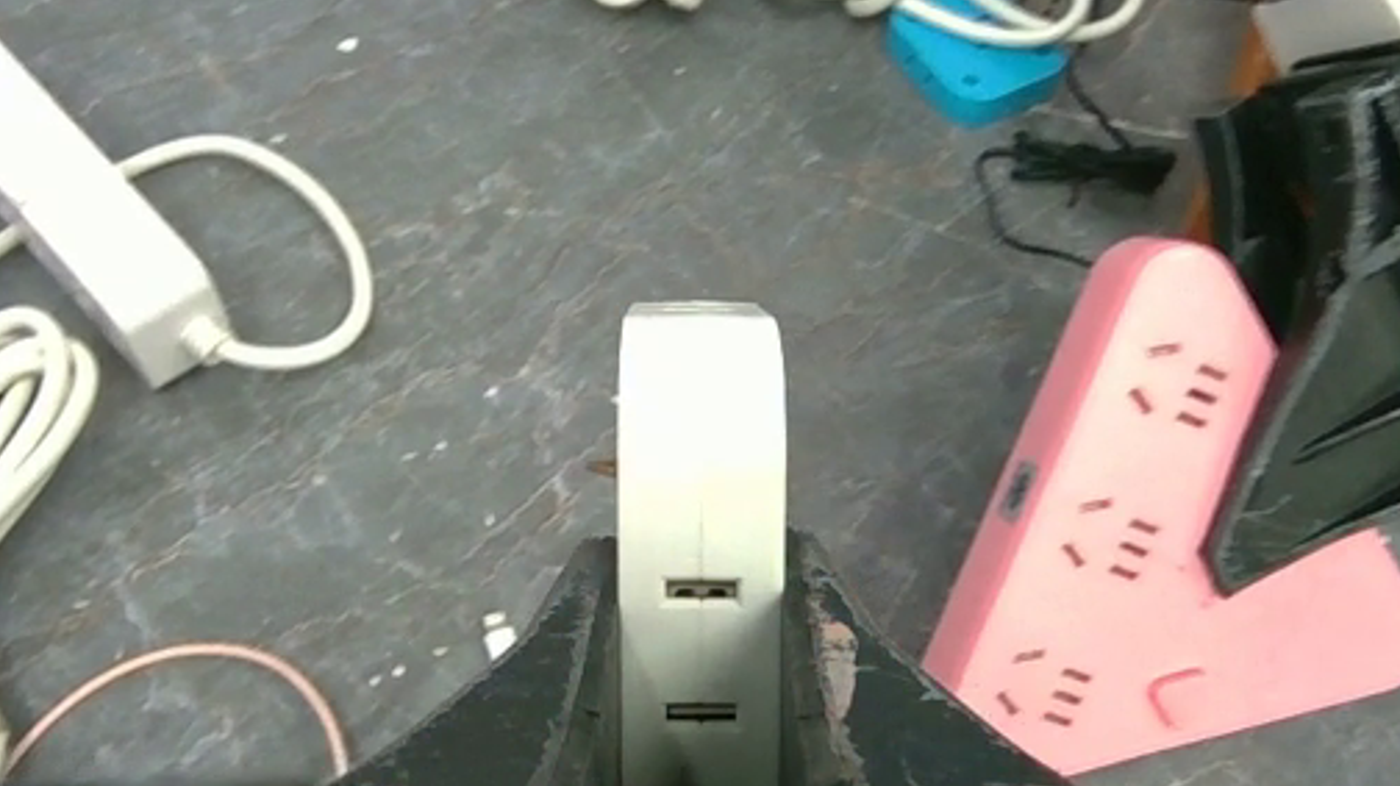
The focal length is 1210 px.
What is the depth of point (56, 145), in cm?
38.6
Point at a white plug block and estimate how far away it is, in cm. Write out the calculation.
Location: (101, 237)
Edges: (6, 221), (94, 144)
Size in pixels = √((94 − 6)² + (221 − 144)²) = 117 px
Physical size ≈ 3.7 cm
Distance = focal length × physical size ÷ size in pixels = 1210 × 3.7 ÷ 117 = 38.3 cm
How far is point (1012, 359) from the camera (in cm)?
42.9
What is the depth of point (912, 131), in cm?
48.0
